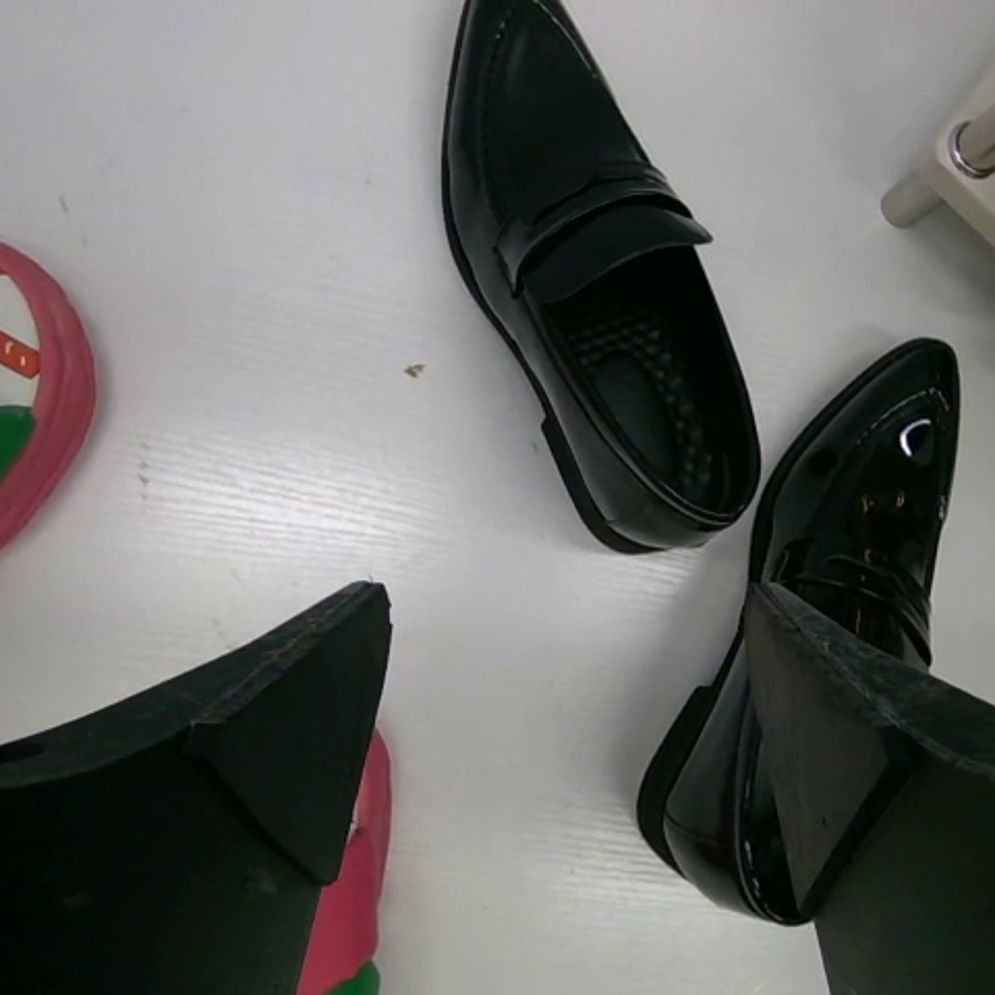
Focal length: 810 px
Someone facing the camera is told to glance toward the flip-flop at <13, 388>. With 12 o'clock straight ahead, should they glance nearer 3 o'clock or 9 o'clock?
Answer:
3 o'clock
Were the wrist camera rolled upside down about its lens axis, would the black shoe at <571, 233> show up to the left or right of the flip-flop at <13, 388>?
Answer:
Left
